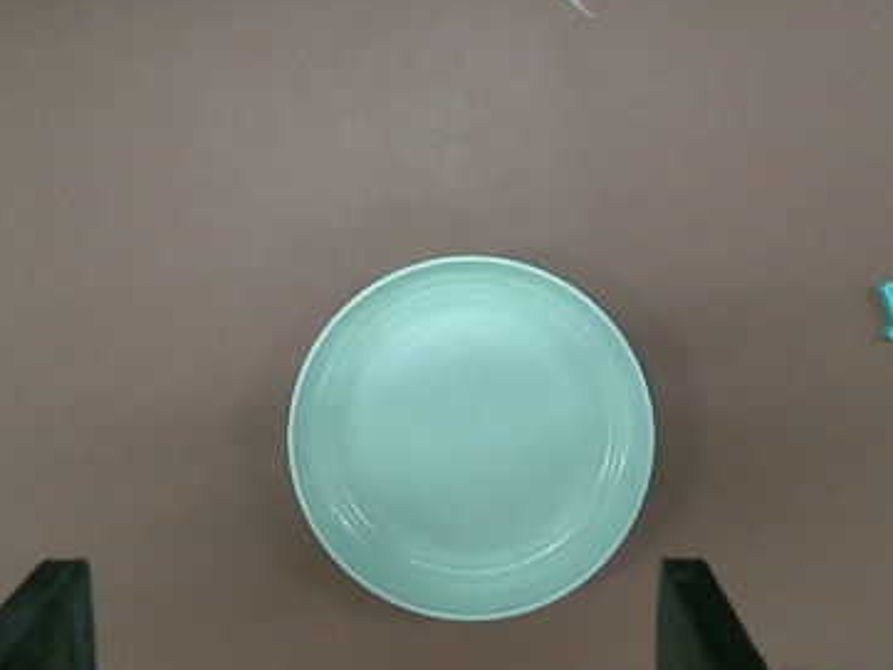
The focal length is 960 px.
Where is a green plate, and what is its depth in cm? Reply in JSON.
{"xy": [471, 428], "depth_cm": 54.0}
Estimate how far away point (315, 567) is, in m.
0.545
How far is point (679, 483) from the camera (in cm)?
54.1
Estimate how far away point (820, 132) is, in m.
0.539
